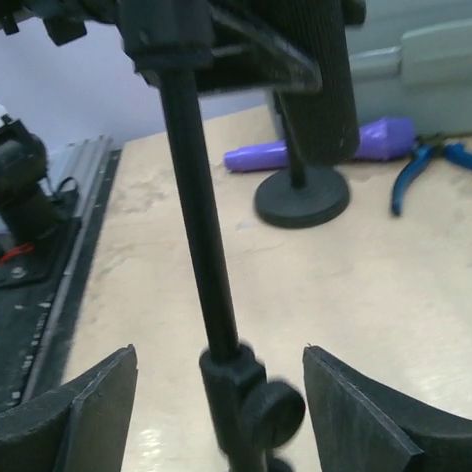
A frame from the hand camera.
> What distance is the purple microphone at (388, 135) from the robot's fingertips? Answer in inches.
16.6 in
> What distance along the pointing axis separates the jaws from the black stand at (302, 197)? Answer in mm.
301 mm
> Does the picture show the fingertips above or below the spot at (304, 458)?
above
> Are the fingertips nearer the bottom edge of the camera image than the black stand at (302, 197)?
yes
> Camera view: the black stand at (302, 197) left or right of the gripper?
right
